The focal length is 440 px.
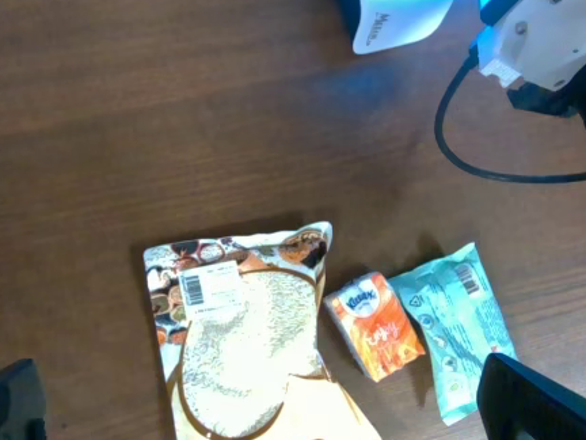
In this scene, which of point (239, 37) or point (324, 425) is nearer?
point (324, 425)

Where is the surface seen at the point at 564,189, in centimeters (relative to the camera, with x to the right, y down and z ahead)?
(25.9, -2.9, 43.6)

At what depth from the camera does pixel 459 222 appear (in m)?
0.41

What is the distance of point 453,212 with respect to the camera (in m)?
0.41

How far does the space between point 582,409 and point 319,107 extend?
36.5 cm

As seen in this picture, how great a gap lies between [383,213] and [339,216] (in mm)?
40

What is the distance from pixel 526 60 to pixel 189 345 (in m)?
0.30

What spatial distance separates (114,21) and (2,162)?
6.35 inches

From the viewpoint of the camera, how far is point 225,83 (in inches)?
15.72

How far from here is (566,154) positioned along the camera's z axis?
1.457 ft

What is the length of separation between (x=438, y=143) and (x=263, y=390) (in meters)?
0.27

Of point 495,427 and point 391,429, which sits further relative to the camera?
point 391,429

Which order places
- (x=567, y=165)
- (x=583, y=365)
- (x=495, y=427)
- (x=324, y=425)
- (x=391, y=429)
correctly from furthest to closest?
(x=567, y=165)
(x=583, y=365)
(x=391, y=429)
(x=324, y=425)
(x=495, y=427)

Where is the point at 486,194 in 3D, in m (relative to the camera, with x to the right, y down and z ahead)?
(0.179, -0.023, 0.422)

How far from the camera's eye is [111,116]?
37.7cm

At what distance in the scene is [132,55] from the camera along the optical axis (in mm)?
390

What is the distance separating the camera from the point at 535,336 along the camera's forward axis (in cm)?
40.5

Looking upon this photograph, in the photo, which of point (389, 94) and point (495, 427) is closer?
point (495, 427)

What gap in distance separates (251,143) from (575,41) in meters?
0.24

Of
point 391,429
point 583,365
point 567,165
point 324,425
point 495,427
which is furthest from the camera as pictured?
point 567,165

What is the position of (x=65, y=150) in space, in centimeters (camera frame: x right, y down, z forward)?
(-19.5, -6.0, 36.5)

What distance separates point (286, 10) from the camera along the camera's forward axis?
0.42m

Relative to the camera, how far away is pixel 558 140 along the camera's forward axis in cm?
44.5
